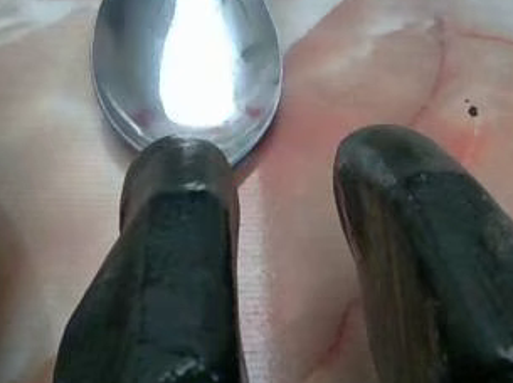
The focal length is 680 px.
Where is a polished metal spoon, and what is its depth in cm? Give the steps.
Location: (189, 64)
Endpoints: (94, 34), (282, 63)
Span in pixels = sqrt((282 - 94)**2 + (63 - 34)**2) = 190 px
Real span ~ 4.4 cm
Distance = focal length * real span / span in pixels = 680 * 4.4 / 190 = 15.7 cm
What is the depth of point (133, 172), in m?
0.102
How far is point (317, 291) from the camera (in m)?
0.122
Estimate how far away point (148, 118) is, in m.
0.145
